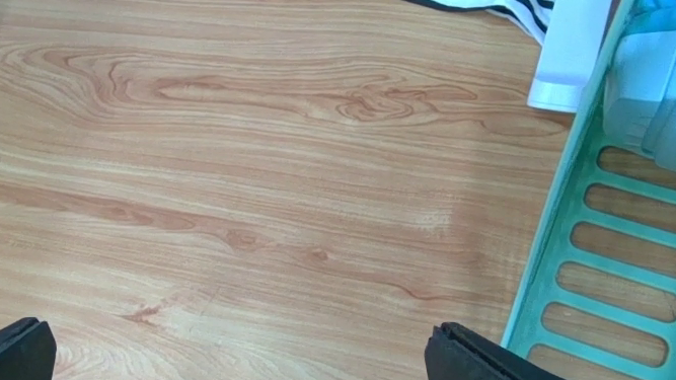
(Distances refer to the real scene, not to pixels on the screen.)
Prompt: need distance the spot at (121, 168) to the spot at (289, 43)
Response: 14.0 cm.

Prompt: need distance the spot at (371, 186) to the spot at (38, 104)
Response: 25.1 cm.

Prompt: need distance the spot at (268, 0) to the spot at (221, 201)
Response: 15.3 cm.

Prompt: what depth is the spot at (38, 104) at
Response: 45.5 cm.

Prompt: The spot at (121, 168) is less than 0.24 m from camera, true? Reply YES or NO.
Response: NO.

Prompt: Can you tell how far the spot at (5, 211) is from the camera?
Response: 42.0 cm.

